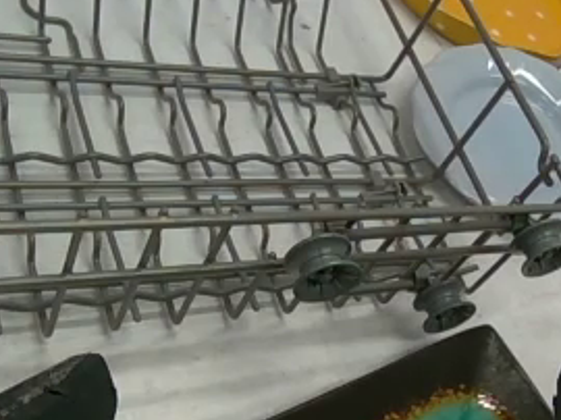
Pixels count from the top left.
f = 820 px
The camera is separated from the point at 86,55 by 472 mm.
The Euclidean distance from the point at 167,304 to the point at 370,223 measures 123 mm.
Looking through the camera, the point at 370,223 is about 444 mm away.
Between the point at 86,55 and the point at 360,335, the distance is 217 mm.
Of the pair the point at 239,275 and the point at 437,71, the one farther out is the point at 437,71.
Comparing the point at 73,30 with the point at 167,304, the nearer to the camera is the point at 167,304.
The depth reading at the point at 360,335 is 421 mm.
